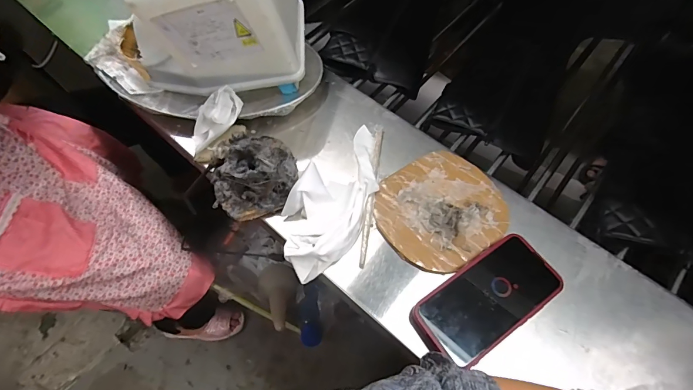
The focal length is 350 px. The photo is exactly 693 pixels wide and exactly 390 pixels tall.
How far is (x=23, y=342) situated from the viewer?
1.093 meters

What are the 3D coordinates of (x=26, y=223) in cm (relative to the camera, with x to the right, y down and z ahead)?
(-56.4, 5.0, 61.8)

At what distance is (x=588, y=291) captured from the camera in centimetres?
39.7

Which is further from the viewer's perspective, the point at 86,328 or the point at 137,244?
the point at 86,328

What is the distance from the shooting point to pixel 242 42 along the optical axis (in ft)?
1.361

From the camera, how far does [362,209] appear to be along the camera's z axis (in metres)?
0.428

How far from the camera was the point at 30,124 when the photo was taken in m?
0.726

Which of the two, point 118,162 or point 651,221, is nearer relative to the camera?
point 651,221

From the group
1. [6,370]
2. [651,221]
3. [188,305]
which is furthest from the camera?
[6,370]

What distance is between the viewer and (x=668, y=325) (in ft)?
1.234

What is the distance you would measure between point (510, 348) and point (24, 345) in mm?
1400

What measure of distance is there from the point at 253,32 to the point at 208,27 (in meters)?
0.049

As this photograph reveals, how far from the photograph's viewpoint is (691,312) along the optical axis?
39.0 centimetres

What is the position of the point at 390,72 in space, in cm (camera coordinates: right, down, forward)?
(7.0, -19.3, 55.3)

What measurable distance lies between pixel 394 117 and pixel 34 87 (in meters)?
1.145

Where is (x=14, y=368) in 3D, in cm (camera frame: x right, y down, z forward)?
(-99.1, 51.8, 104.8)

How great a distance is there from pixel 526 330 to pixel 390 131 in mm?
293

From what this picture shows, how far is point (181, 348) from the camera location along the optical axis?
3.495 feet

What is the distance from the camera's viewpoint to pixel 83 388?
3.333ft

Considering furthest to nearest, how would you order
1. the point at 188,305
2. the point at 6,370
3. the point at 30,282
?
the point at 6,370
the point at 188,305
the point at 30,282

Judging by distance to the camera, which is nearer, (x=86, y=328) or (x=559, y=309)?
(x=559, y=309)

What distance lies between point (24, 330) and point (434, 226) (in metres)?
1.391

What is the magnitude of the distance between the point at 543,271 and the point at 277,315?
49.5cm
